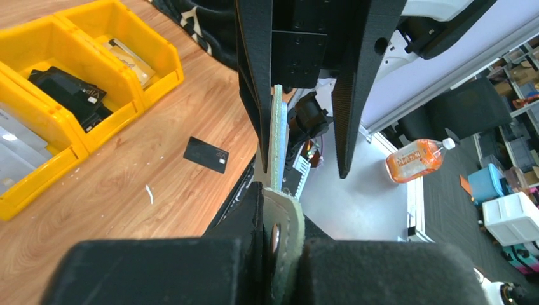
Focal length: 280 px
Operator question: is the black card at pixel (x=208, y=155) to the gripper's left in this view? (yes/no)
yes
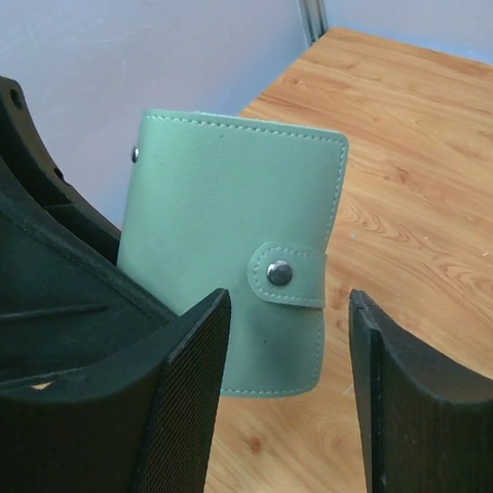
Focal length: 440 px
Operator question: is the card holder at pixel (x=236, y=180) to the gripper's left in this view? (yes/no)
yes
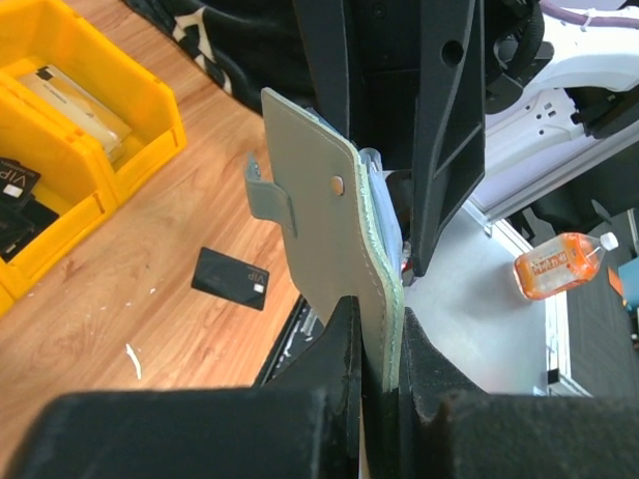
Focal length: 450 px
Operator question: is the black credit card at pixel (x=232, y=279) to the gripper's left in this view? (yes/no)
yes
